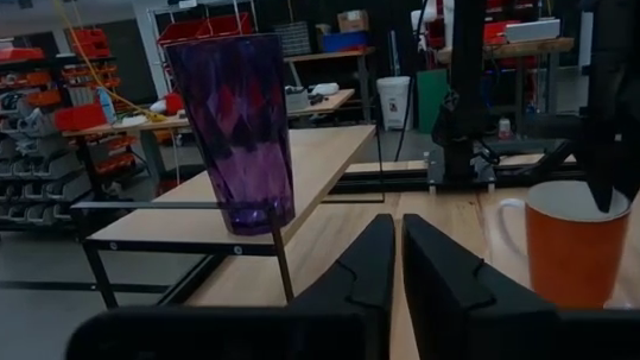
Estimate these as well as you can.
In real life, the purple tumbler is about 0.156 metres long.
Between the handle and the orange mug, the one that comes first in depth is the orange mug.
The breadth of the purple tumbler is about 0.070 metres.
